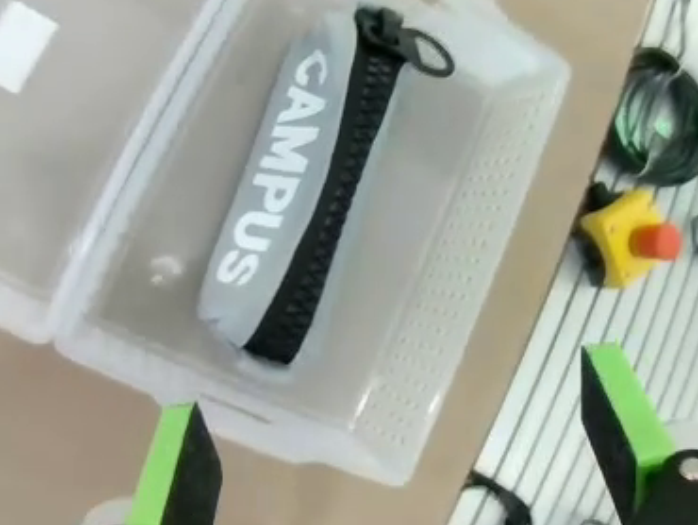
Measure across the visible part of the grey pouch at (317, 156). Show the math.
Physical size: about 19.7 cm
Endpoints: (221, 333), (396, 13)
Apparent size = sqrt((396 - 221)^2 + (333 - 13)^2) = 365 px
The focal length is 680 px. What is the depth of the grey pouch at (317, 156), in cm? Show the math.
Depth = focal length * physical size / apparent size = 680 * 19.7 / 365 = 36.7 cm
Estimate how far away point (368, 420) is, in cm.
43.2
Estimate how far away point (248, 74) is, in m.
0.444
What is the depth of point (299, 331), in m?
0.357
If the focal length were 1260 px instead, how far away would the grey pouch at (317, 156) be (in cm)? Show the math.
Depth = focal length * physical size / apparent size = 1260 * 19.7 / 365 = 68.0 cm
